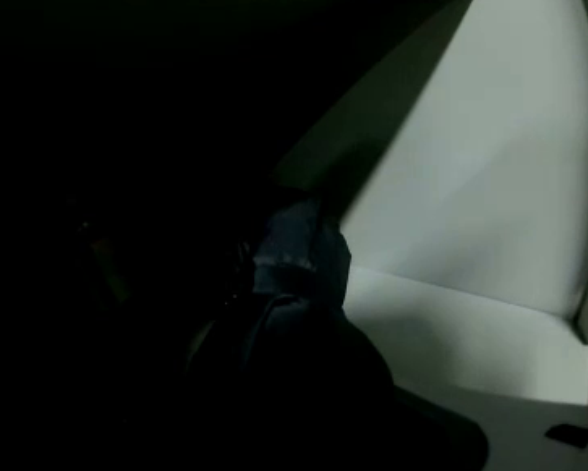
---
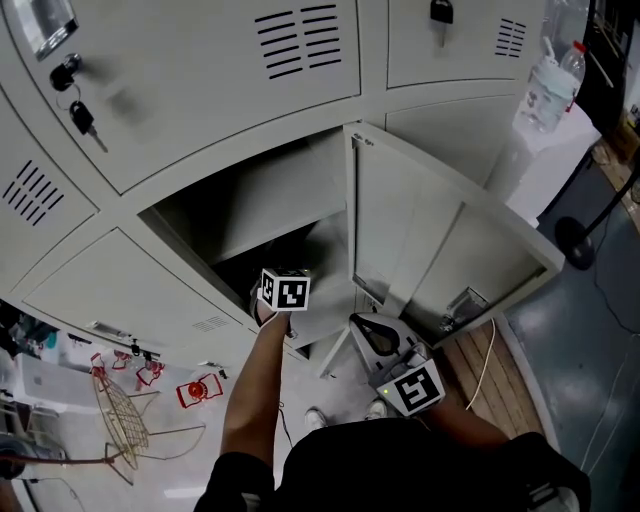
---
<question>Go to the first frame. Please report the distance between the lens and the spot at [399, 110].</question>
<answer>around 14.1 cm</answer>
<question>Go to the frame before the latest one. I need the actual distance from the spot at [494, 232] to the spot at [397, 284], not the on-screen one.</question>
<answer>around 8.8 cm</answer>
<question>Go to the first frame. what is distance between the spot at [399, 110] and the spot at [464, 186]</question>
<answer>around 6.1 cm</answer>
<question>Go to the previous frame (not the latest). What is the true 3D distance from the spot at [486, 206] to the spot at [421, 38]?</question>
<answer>around 10.2 cm</answer>
